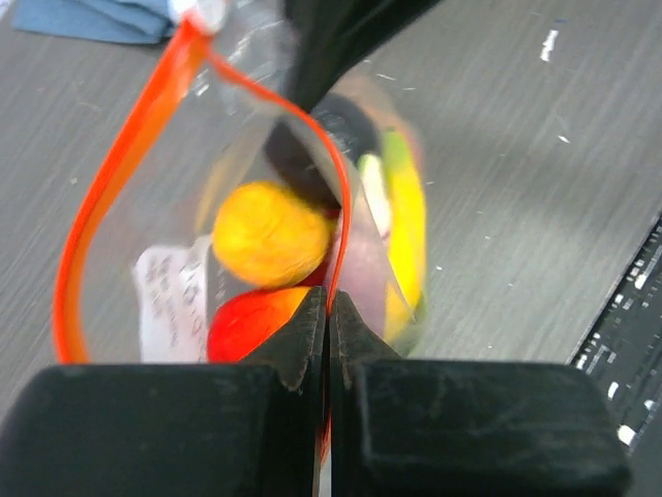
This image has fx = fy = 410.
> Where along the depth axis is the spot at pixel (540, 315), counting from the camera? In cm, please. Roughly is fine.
34
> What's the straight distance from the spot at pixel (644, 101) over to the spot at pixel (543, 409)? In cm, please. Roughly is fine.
43
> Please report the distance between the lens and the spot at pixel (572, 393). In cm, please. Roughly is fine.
3
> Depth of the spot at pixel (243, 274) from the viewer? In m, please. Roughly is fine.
0.21
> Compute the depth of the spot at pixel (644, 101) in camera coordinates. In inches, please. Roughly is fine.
14
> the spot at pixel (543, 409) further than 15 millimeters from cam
Yes.
